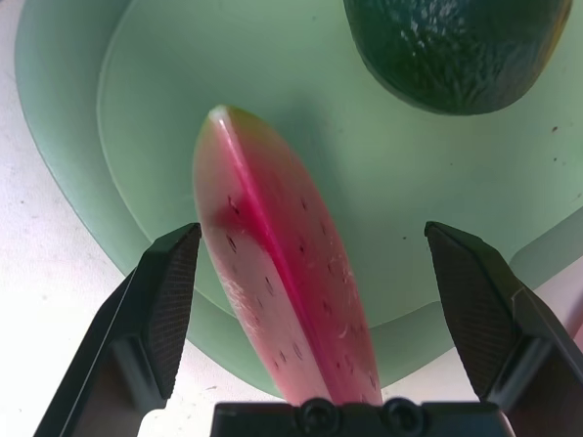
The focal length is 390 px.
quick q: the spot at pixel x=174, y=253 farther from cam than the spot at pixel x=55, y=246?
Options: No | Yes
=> No
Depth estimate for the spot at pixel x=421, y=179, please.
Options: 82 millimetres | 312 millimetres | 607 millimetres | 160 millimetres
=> 160 millimetres
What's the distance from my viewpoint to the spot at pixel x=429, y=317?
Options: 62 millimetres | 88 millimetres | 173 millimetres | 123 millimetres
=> 173 millimetres
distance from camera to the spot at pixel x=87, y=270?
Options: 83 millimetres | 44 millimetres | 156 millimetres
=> 156 millimetres
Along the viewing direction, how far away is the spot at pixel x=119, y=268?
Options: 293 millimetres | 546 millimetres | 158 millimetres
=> 158 millimetres
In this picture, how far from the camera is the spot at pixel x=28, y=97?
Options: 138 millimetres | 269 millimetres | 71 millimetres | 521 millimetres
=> 138 millimetres
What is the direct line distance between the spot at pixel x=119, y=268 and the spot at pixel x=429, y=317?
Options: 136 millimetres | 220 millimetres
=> 136 millimetres
